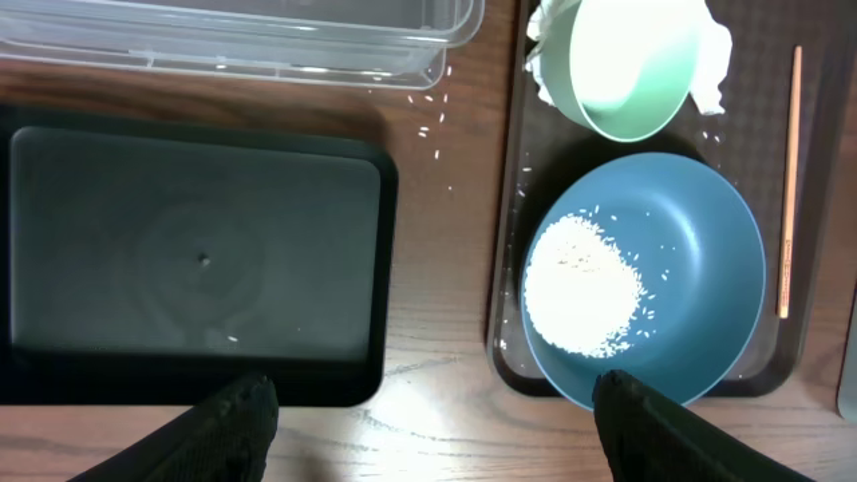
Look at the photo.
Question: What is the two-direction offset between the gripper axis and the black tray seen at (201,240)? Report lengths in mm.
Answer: It's 164 millimetres left and 62 millimetres down.

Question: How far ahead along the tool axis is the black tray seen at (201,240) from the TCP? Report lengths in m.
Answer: 0.207 metres.

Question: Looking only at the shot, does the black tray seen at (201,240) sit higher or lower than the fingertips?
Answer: The black tray seen at (201,240) is higher in the shot.

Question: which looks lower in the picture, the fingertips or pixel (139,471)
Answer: In the picture, pixel (139,471) appears lower than the fingertips.

